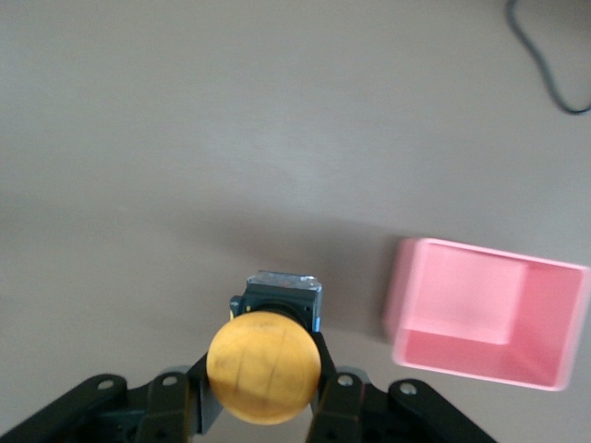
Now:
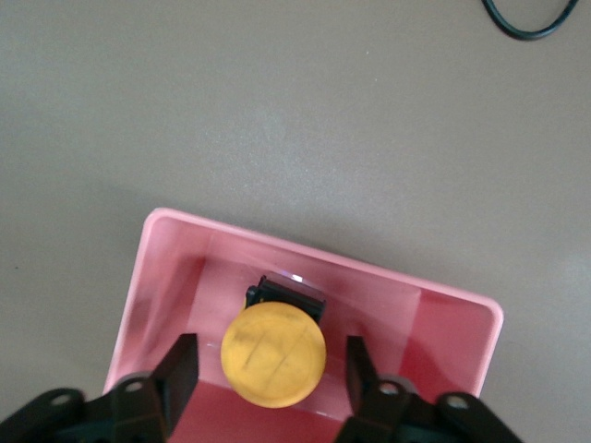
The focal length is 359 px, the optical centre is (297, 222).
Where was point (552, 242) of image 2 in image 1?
out of view
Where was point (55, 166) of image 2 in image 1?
[301, 209]
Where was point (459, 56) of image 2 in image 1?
[537, 126]
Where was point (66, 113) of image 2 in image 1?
[306, 176]
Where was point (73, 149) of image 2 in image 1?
[312, 198]
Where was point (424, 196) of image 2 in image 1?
[520, 208]
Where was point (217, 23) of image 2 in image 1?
[396, 115]
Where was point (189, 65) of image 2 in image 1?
[380, 142]
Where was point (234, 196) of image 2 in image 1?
[412, 217]
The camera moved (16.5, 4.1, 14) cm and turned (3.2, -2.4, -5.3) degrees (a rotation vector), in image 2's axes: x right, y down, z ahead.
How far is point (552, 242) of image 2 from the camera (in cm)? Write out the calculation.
Match in image 1: out of view, so can't triangulate
Depth ≈ 20.3 cm
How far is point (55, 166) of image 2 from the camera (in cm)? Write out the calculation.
Match in image 1: (301, 209)
Lens distortion: small
Corrected for the turn = (301, 209) rotated by (-3.2, 2.4, 5.3) degrees = (316, 230)
Disparity in x = 316 − 55 = 261 px
Pixels from centre = 316 − 297 = 19 px
Depth = (focal length × move right − pixels from centre × move ahead) / disparity = (359 × 16.5 − 19 × 14) / 261 = (5923.5 − 266) / 261 = 5657.5 / 261 = 21.7 cm
